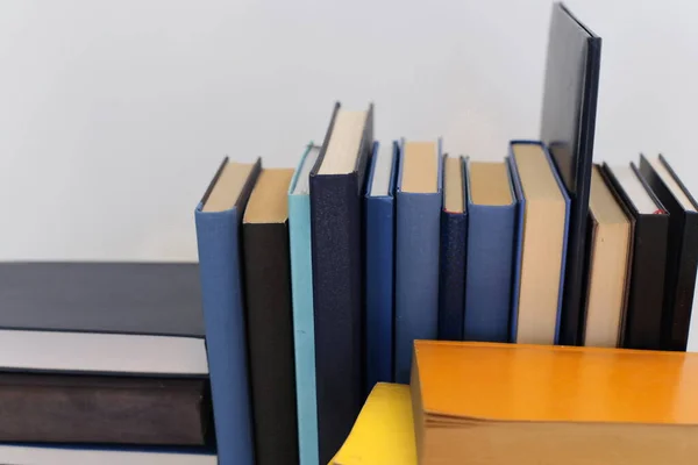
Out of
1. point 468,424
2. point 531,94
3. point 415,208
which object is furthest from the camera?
point 531,94

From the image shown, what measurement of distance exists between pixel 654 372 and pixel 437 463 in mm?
146

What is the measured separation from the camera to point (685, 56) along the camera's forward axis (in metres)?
0.65

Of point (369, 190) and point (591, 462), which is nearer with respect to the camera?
point (591, 462)

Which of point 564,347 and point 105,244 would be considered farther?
point 105,244

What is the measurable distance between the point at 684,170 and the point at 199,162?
467 millimetres

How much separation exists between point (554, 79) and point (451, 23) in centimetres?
15

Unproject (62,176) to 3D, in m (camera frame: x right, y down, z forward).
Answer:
(-0.29, -0.06, 0.73)

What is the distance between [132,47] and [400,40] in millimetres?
252

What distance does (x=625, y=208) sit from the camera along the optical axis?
48 cm

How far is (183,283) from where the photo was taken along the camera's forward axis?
63 cm

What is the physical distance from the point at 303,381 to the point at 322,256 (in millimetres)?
102

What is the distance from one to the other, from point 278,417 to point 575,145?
27 cm

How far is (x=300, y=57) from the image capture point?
2.22 ft

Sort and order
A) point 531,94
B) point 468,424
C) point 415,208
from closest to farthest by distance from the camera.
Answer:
1. point 468,424
2. point 415,208
3. point 531,94

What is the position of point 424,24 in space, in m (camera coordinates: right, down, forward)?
(0.07, -0.19, 0.66)

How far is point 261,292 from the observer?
1.58 feet

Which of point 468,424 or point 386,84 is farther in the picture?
point 386,84

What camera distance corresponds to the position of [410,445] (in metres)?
0.43

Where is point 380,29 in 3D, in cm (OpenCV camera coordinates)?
(3, -19, 66)

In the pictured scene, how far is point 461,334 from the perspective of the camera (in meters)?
0.49

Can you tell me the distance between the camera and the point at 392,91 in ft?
2.23

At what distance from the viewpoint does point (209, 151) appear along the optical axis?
712mm
